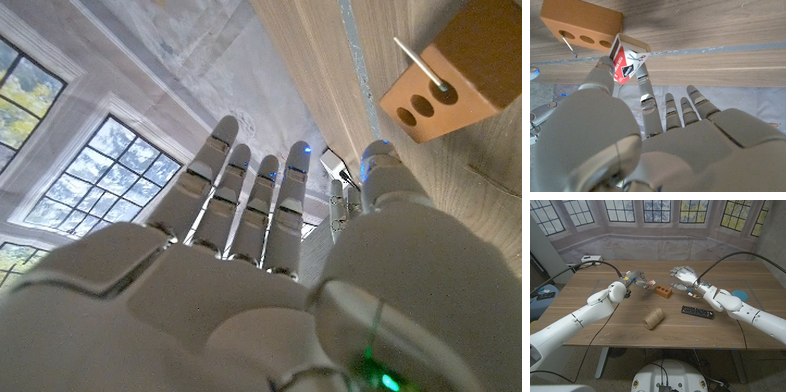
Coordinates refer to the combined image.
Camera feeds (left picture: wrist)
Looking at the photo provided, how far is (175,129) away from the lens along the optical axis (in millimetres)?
494

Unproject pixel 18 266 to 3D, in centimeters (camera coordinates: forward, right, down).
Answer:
(53.1, -54.6, 14.7)

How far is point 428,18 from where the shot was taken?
0.599ft

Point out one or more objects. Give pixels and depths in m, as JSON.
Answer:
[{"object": "match", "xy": [421, 66], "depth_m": 0.159}, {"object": "block", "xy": [469, 66], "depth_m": 0.141}]

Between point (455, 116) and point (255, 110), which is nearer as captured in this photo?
point (455, 116)

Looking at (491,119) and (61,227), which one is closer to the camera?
(491,119)

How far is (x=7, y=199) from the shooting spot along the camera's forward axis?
42.4 centimetres

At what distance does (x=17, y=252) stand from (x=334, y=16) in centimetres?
70.3

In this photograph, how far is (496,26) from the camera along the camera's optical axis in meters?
0.14

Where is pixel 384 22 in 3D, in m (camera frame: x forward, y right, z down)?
(0.220, 0.108, -0.140)

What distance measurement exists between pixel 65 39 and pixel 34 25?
0.03m

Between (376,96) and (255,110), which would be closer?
(376,96)

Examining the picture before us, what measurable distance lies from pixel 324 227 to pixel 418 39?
3.118 ft

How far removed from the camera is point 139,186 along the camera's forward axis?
1.731 ft

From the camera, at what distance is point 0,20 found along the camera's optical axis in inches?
11.91

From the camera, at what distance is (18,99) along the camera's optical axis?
1.152 feet

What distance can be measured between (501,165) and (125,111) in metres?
0.52

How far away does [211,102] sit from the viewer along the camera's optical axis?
50.5 cm
